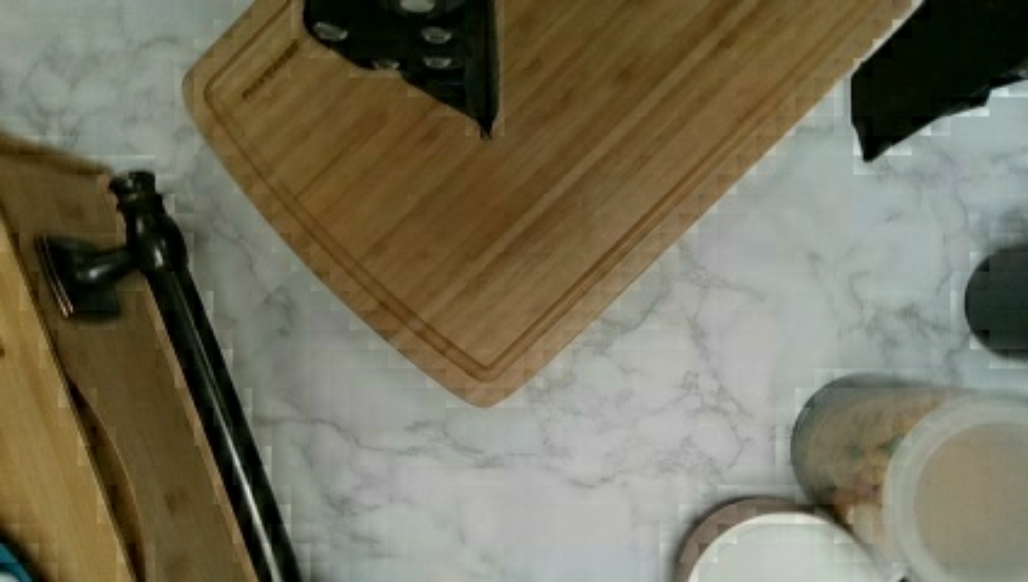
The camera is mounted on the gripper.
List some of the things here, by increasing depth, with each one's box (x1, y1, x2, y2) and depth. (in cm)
- white round lid: [883, 393, 1028, 582]; 33.3 cm
- clear plastic container: [793, 376, 1028, 582]; 33.4 cm
- wooden cutting board: [0, 136, 257, 582]; 38.0 cm
- wooden cutting board: [184, 0, 909, 405]; 46.6 cm

